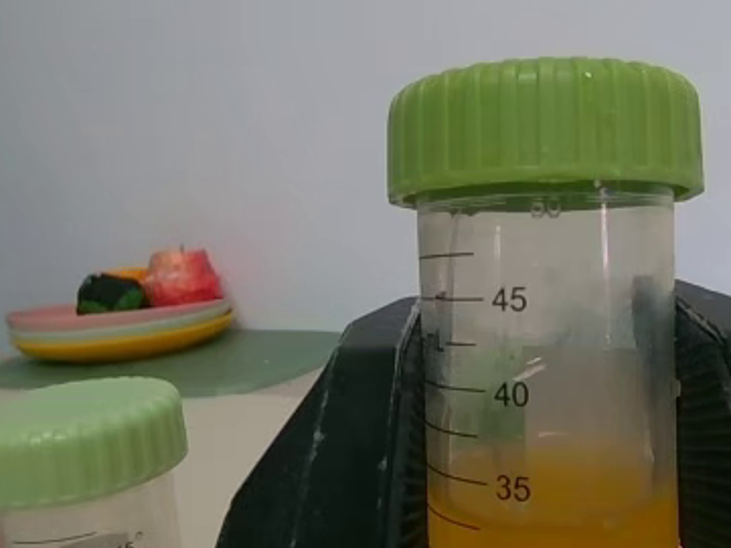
Query: Checking: how far is the spot at [547, 164] from my camera right now? Use a full sentence.
Result: The spot at [547, 164] appears at a camera distance of 2.9 inches.
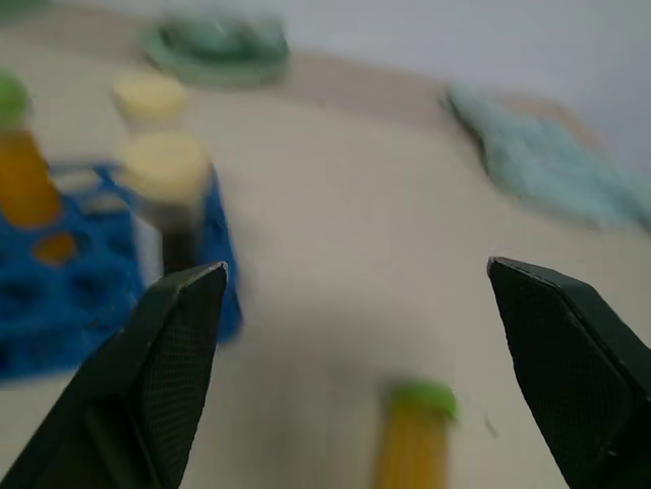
Query: Checking: how far is the spot at [45, 236] from my camera right now? Use a full sentence.
Result: The spot at [45, 236] appears at a camera distance of 8.3 inches.
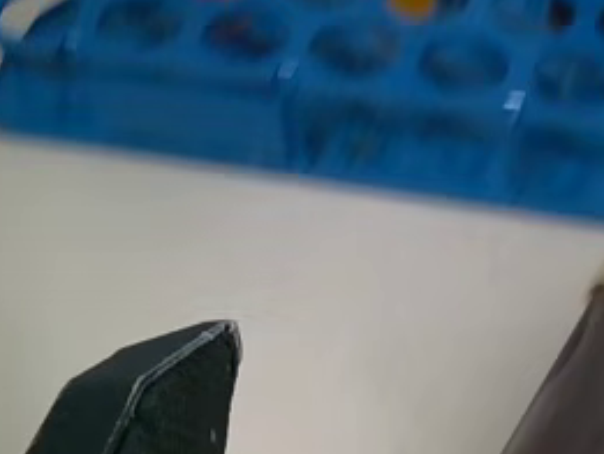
Query: Checking: how far is the spot at [533, 311] from my camera right now? Use a full sentence.
Result: The spot at [533, 311] appears at a camera distance of 10.1 inches.
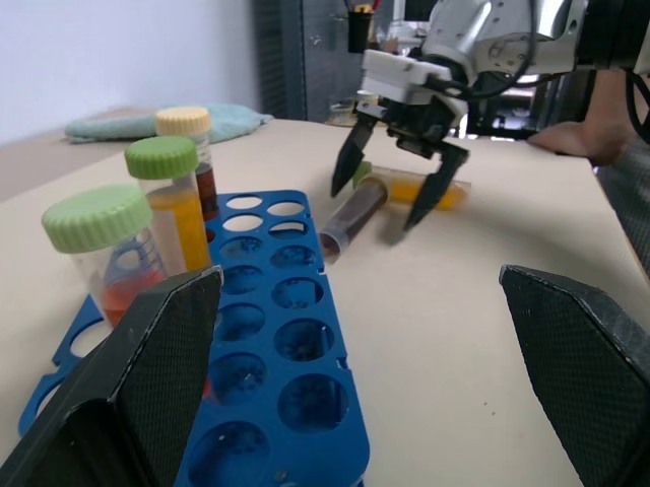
Query: Checking: how far is the spot at [250, 228] from my camera right now? Use a full sentence.
Result: The spot at [250, 228] appears at a camera distance of 11.9 inches.
